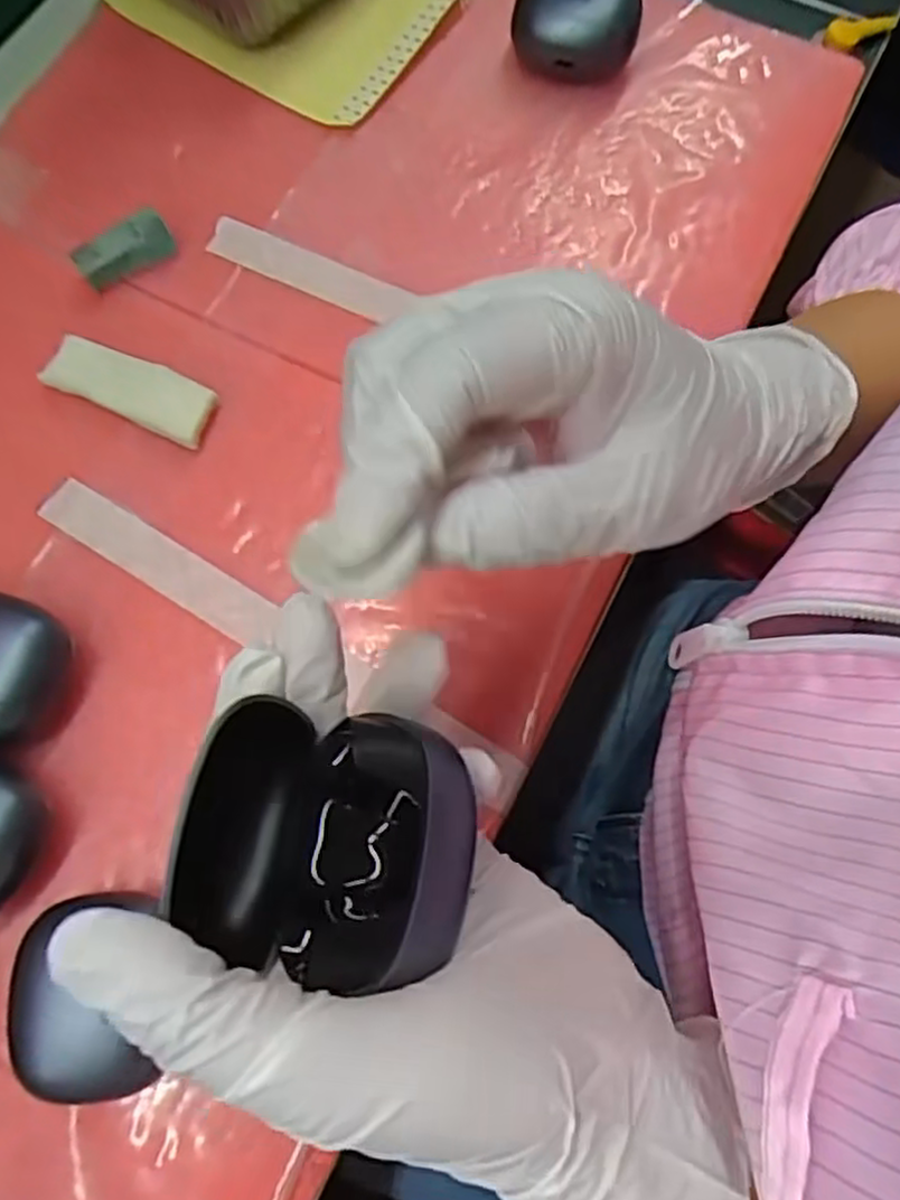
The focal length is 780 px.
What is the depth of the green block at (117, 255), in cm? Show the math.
Edges: (78, 273), (168, 227)
True span ≈ 4.2 cm
Apparent span = √((168 − 78)² + (273 − 227)²) = 101 px
Depth = focal length × true span / apparent span = 780 × 4.2 / 101 = 32.4 cm
